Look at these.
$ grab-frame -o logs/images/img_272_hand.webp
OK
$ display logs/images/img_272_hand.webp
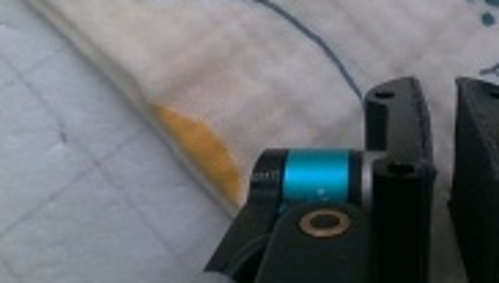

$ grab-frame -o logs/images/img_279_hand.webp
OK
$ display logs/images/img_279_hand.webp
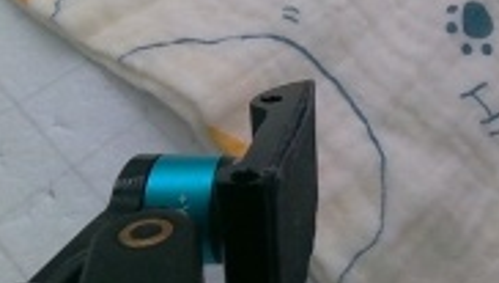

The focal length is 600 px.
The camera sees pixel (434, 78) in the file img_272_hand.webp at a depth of 12 cm.
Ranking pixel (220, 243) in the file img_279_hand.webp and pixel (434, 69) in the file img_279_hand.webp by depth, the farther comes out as pixel (434, 69) in the file img_279_hand.webp.
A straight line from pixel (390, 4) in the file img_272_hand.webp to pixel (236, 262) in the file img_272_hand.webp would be 8 cm long.
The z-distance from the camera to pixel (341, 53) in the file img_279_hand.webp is 16 cm.
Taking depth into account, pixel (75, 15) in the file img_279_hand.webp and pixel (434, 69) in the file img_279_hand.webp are 10 cm apart.
